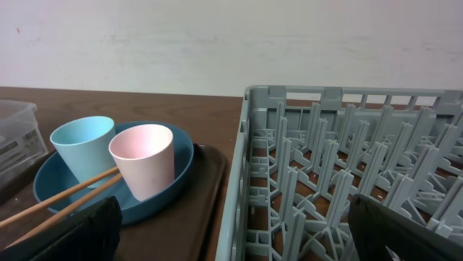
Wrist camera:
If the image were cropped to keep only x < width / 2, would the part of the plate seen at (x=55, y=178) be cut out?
no

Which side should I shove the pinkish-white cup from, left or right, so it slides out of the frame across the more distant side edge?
left

